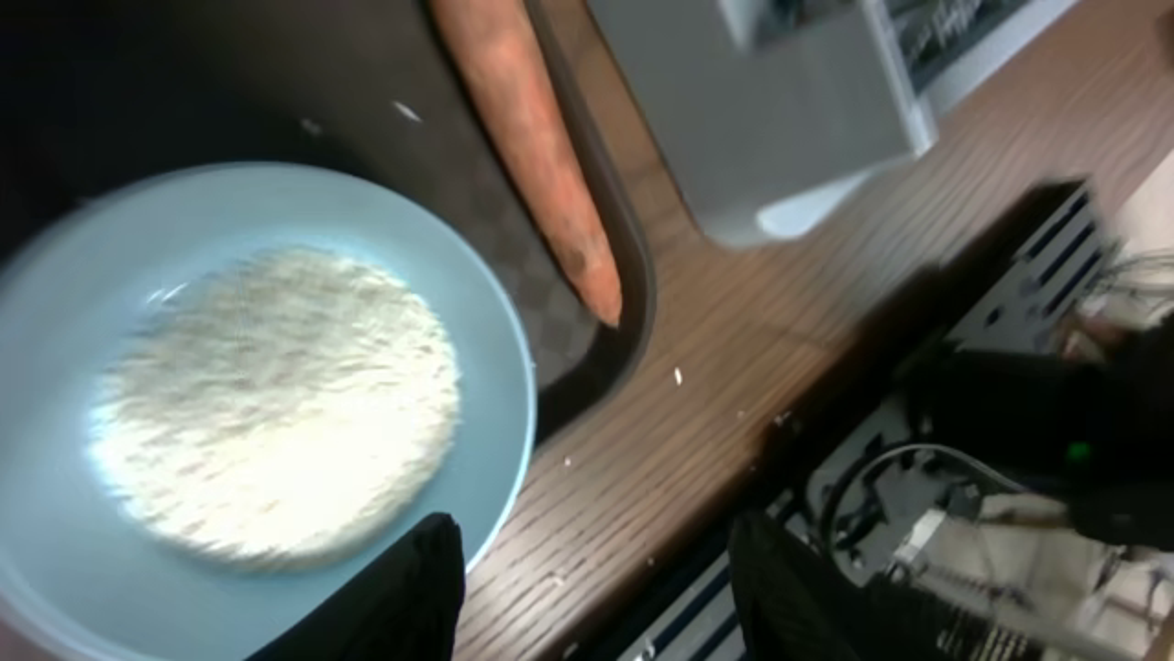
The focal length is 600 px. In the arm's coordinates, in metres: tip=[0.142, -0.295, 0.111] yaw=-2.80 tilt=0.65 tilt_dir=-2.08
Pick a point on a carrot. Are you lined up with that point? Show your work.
Carrot: pixel (487, 30)
Where the gripper would land if lowered vertically: (419, 423)
Offset right in the image ≈ 0.015 m
Offset up in the image ≈ 0.119 m
Image right, in the arm's axes = (cos(yaw), sin(yaw)) = (cos(-2.80), sin(-2.80)) = (-0.942, -0.335)
Image up, in the arm's axes = (-sin(yaw), cos(yaw)) = (0.335, -0.942)
Move = offset right · image right + offset up · image up = 0.015 · (-0.942, -0.335) + 0.119 · (0.335, -0.942) = (0.026, -0.117) m
Target = tip + move = (0.142, -0.295) + (0.026, -0.117) = (0.168, -0.412) m
Distance to move = √(0.026² + (-0.117)²) = 0.120 m
Lined up (within 0.02 m)? 0.120 ≥ 0.02, so no
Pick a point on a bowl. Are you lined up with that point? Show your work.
Bowl: pixel (107, 595)
Where the gripper would land if lowered vertically: (419, 423)
Offset right in the image ≈ -0.079 m
Offset up in the image ≈ -0.034 m
Image right, in the arm's axes = (cos(yaw), sin(yaw)) = (cos(-2.80), sin(-2.80)) = (-0.942, -0.335)
Image up, in the arm's axes = (-sin(yaw), cos(yaw)) = (0.335, -0.942)
Move = offset right · image right + offset up · image up = -0.079 · (-0.942, -0.335) + (-0.034) · (0.335, -0.942) = (0.063, 0.058) m
Target = tip + move = (0.142, -0.295) + (0.063, 0.058) = (0.205, -0.237) m
Distance to move = √(0.063² + 0.058²) = 0.086 m
Lined up (within 0.02 m)? 0.086 ≥ 0.02, so no
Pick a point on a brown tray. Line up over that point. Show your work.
Brown tray: pixel (303, 81)
Where the gripper would land if lowered vertically: (419, 423)
Offset right in the image ≈ -0.032 m
Offset up in the image ≈ 0.104 m
Image right, in the arm's axes = (cos(yaw), sin(yaw)) = (cos(-2.80), sin(-2.80)) = (-0.942, -0.335)
Image up, in the arm's axes = (-sin(yaw), cos(yaw)) = (0.335, -0.942)
Move = offset right · image right + offset up · image up = -0.032 · (-0.942, -0.335) + 0.104 · (0.335, -0.942) = (0.065, -0.087) m
Target = tip + move = (0.142, -0.295) + (0.065, -0.087) = (0.207, -0.382) m
Distance to move = √(0.065² + (-0.087)²) = 0.109 m
Lined up before the move (within 0.02 m)? 0.109 ≥ 0.02, so no
